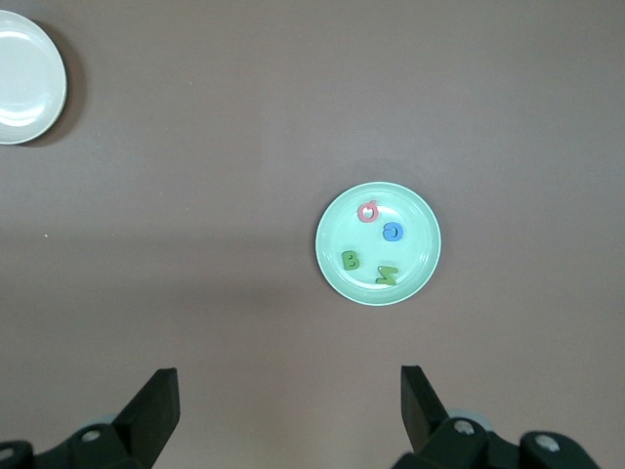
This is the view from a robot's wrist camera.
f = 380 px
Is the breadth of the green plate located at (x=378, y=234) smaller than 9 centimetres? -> No
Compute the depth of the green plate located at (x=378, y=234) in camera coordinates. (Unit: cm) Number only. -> 61.9
